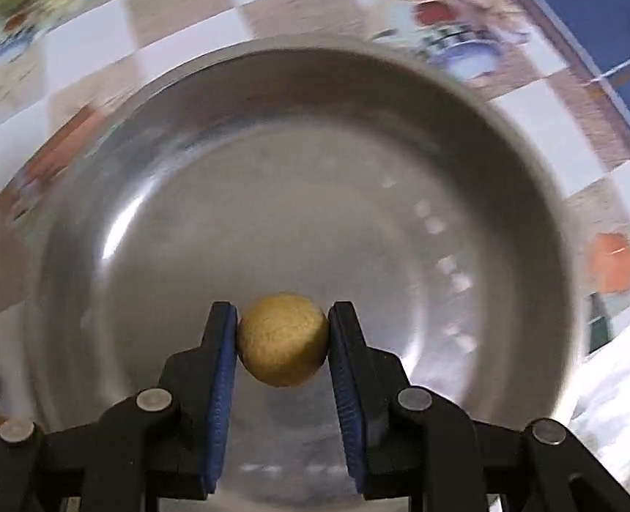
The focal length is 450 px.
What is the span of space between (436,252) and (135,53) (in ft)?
0.674

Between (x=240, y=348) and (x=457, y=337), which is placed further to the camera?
(x=457, y=337)

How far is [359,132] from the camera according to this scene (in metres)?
0.206

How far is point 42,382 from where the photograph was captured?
0.164 meters

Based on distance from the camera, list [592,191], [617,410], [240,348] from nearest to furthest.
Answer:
1. [240,348]
2. [617,410]
3. [592,191]

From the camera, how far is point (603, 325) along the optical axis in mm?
177

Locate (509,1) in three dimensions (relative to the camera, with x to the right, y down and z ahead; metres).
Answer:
(0.121, -0.146, 0.219)

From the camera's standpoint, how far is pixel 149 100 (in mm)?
188

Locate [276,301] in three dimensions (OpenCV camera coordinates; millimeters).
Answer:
(-10, 12, 118)

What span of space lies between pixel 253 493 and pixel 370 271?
0.111 meters

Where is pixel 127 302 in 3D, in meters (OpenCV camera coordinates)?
(-0.088, 0.024, 0.199)

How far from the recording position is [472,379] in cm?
18.0

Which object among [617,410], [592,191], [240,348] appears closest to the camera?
[240,348]

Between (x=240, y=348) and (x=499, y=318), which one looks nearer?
(x=240, y=348)

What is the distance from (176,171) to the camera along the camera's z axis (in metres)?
0.210

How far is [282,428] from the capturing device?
18.3 cm

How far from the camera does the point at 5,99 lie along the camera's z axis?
238 mm

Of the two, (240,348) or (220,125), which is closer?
(240,348)

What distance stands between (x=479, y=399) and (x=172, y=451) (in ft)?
0.477

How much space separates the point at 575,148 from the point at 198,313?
201 millimetres

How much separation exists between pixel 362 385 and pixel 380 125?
0.484ft

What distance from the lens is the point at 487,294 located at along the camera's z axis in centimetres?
18.6

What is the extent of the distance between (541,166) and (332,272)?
10.0 cm
